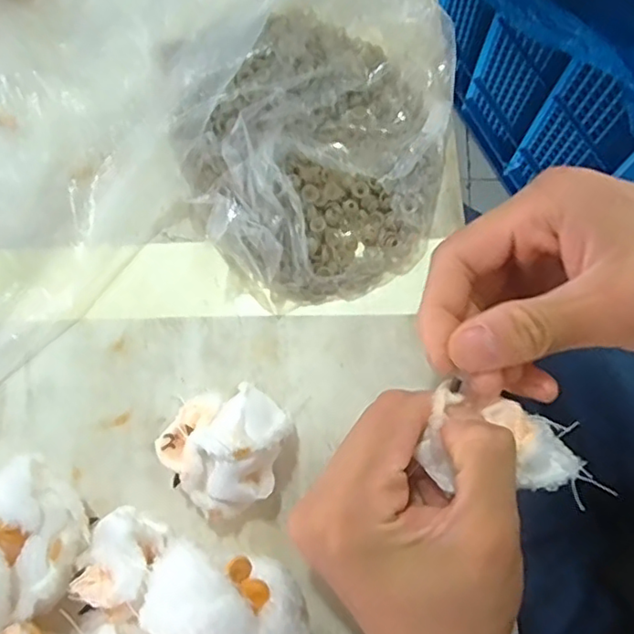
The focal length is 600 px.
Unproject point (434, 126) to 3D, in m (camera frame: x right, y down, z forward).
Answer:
(0.063, -0.103, 0.328)

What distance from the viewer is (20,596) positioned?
0.253 metres

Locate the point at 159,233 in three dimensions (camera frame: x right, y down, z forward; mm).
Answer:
(-89, -47, 338)

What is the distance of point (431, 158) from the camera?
327 mm

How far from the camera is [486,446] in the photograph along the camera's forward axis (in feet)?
0.704

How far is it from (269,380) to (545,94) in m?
0.777

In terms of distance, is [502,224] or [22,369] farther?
[22,369]

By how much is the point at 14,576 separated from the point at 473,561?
0.191m

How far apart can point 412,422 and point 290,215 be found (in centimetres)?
13.6

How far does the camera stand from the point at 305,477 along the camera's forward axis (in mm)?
296

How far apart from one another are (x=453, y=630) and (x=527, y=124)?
907 millimetres

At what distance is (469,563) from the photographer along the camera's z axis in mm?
209

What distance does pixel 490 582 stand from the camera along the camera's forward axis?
8.28 inches

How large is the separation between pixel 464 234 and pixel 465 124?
3.141ft

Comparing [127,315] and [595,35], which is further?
[595,35]

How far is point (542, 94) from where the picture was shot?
90.1cm

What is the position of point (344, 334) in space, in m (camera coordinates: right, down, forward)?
(0.014, 0.009, 0.313)

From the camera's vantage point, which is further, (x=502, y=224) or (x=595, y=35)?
(x=595, y=35)

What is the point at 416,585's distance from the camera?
0.211 m

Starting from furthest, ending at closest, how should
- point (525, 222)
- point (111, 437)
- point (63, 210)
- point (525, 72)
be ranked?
point (525, 72), point (63, 210), point (111, 437), point (525, 222)

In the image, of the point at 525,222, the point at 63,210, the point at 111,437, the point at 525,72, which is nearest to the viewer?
the point at 525,222

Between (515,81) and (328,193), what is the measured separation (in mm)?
739

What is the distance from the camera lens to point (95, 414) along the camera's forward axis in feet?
1.011
